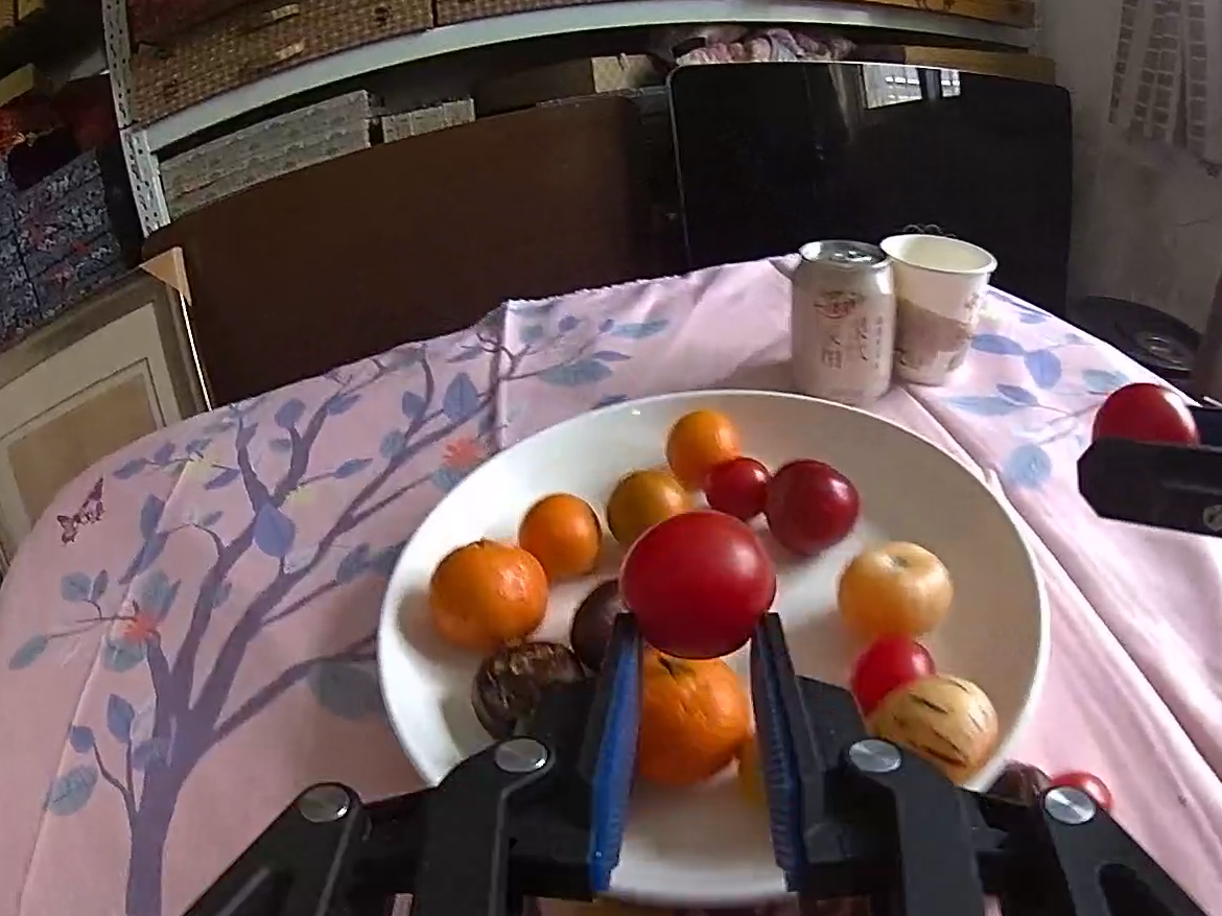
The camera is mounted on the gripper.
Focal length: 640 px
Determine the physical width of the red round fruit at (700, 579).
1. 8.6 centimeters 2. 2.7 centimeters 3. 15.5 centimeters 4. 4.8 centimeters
2
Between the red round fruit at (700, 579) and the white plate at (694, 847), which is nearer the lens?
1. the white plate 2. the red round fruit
2
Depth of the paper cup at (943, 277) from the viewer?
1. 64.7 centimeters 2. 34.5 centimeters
2
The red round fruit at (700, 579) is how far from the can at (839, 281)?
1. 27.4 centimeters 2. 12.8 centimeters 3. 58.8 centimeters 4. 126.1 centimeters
1
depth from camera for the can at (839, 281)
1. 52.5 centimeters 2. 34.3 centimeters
2
